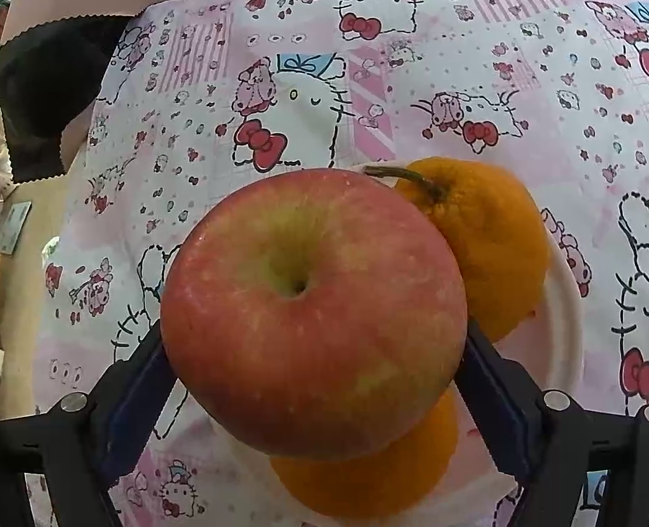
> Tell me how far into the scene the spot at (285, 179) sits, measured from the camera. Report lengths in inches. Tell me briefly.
3.9 inches from the camera.
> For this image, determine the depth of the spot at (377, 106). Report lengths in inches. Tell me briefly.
Roughly 10.1 inches from the viewpoint.
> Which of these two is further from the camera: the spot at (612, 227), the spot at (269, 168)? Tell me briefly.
The spot at (269, 168).
